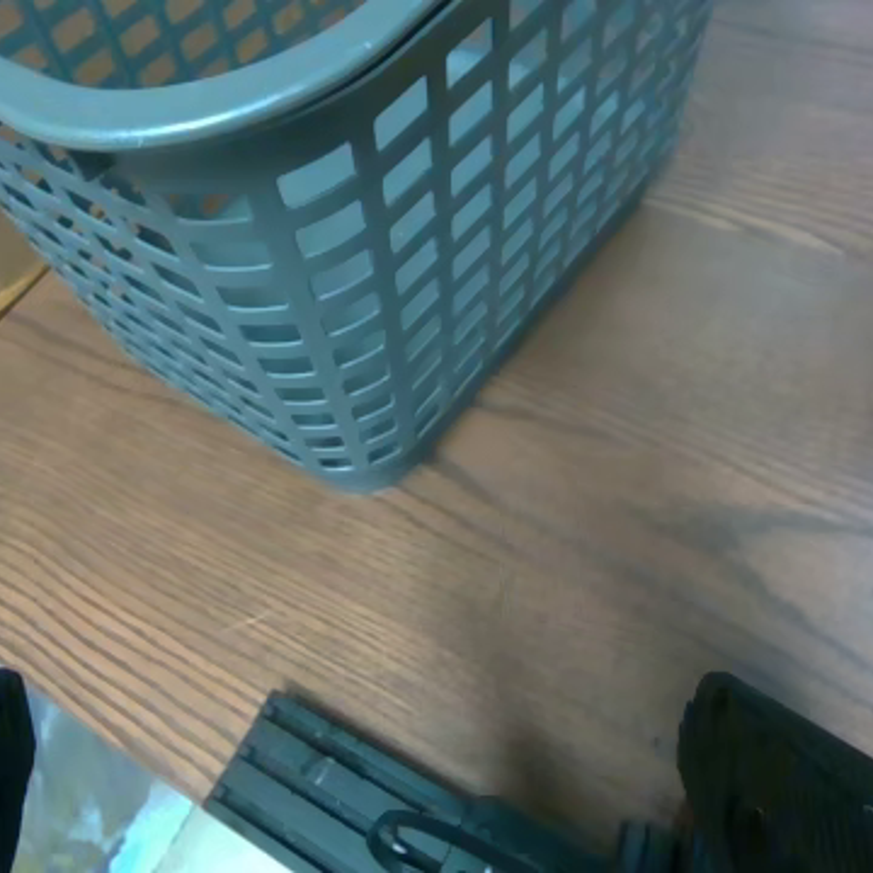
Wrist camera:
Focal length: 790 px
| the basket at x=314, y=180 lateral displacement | Left 0.4 inches. |
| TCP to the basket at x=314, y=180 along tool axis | 6.8 inches. |
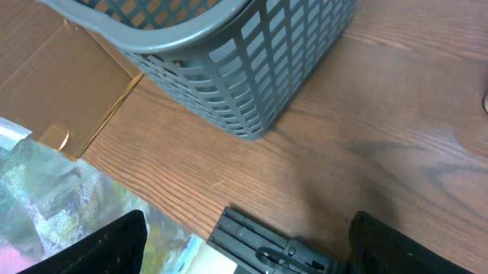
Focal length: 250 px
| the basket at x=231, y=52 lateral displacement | Left 0.5 inches. |
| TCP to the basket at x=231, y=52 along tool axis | 6.0 inches. |
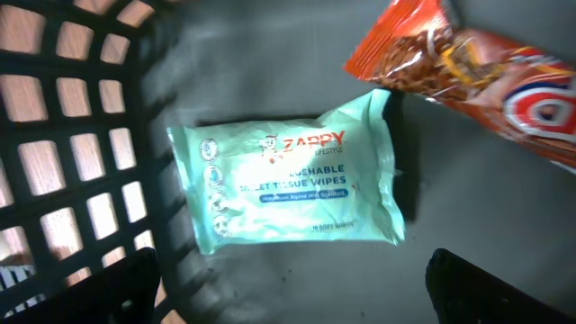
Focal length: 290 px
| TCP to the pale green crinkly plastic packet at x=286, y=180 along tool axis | 2.6 inches. |
